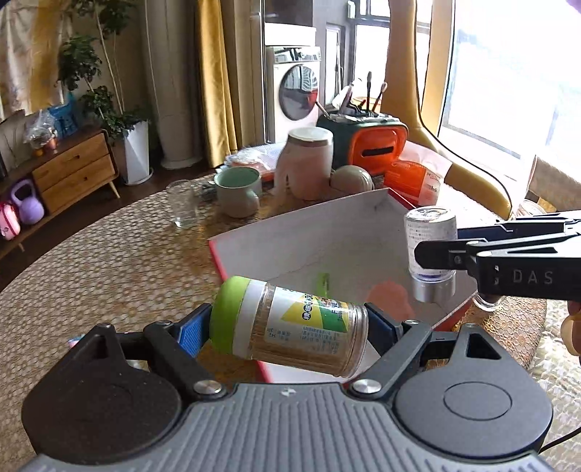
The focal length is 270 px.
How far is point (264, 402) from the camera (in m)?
0.053
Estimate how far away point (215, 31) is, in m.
1.186
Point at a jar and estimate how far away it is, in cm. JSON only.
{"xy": [290, 326], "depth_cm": 12.1}
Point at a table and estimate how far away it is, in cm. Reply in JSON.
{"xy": [109, 254], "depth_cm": 44.0}
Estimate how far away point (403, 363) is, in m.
0.068
